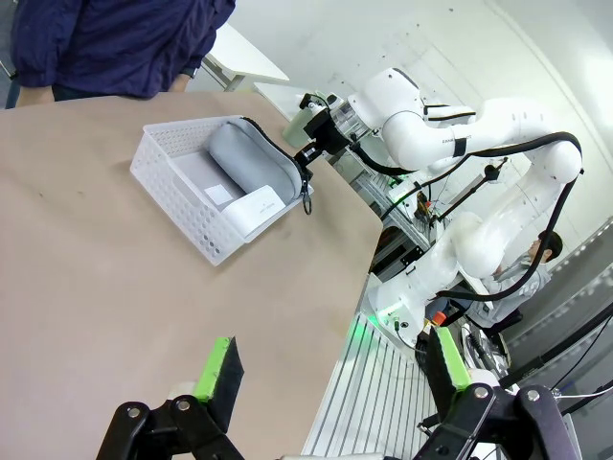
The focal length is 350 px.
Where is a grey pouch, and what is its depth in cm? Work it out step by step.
Pixel: (241, 149)
Opposite edges: (244, 190), (282, 152)
Span in the image = √((282 - 244)² + (190 - 152)²) = 54 px
True span ≈ 9.9 cm
Distance from the camera = focal length × true span / span in the image = 350 × 9.9 / 54 = 64.2 cm
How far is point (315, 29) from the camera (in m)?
2.75
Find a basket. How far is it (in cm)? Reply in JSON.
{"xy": [179, 172], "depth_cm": 41.8}
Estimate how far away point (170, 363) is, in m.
0.33
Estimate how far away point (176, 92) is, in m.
0.70
